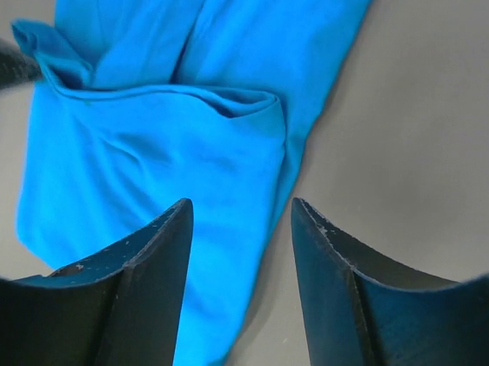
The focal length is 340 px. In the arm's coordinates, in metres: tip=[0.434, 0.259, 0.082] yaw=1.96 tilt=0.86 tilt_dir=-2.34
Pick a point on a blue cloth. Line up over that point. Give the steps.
Blue cloth: at (190, 62)
Going straight down, the gripper lands at: (279, 187)
Offset right in the picture ≈ -0.057 m
Offset up in the picture ≈ 0.073 m
Picture right, in the arm's axes = (cos(yaw), sin(yaw)) = (cos(1.96), sin(1.96)) = (-0.379, 0.925)
Picture up, in the arm's axes = (-sin(yaw), cos(yaw)) = (-0.925, -0.379)
Move = offset right × picture right + offset up × picture up = -0.057 × (-0.379, 0.925) + 0.073 × (-0.925, -0.379) = (-0.046, -0.080) m
Goal = tip + move = (0.434, 0.259) + (-0.046, -0.080) = (0.388, 0.179) m
Distance to move = √((-0.046)² + (-0.080)²) = 0.092 m
Lined up before the move (within 0.02 m)? 0.092 ≥ 0.02, so no
